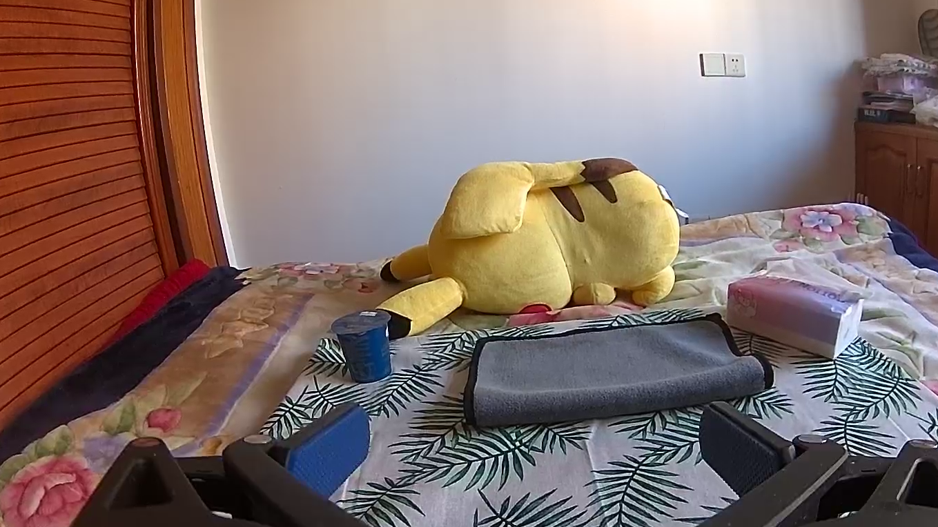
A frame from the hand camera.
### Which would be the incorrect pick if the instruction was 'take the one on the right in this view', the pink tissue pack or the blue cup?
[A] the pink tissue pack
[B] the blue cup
B

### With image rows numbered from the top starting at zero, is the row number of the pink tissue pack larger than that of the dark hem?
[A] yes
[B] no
B

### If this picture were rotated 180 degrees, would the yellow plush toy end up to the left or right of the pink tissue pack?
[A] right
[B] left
A

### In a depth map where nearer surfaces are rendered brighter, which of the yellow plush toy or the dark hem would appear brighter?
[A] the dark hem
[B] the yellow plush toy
A

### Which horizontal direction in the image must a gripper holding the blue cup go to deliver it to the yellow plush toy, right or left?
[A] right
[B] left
A

